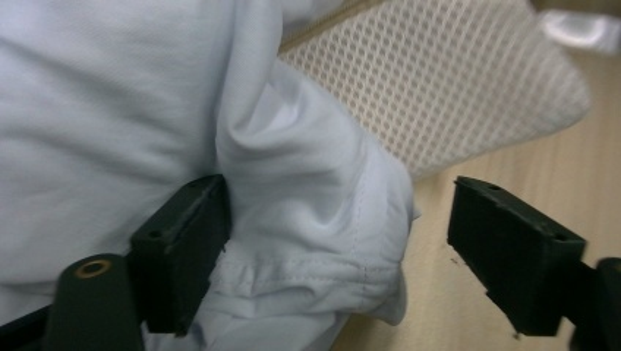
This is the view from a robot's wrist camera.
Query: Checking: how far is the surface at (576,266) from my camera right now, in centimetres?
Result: 6.3 centimetres
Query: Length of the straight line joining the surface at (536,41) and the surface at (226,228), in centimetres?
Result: 12.7 centimetres
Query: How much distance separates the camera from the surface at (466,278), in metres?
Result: 0.125 metres
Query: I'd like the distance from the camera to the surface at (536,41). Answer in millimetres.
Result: 116 millimetres
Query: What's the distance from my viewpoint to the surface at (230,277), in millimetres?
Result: 74 millimetres
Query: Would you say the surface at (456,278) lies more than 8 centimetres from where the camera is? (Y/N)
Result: Y
